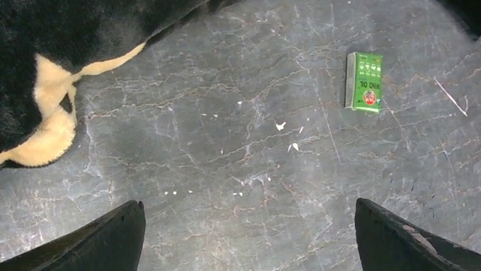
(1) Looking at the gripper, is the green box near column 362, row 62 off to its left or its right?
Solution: right
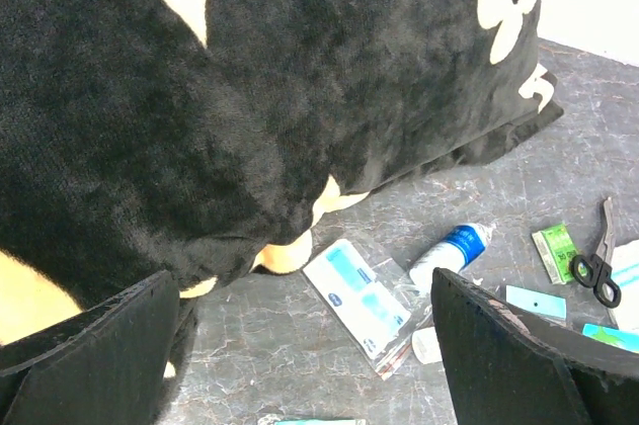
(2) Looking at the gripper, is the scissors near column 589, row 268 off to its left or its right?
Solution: right
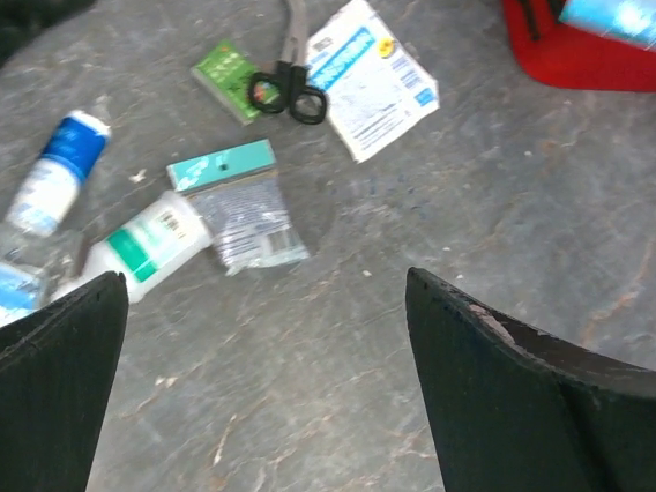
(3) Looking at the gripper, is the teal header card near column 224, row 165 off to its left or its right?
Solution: left
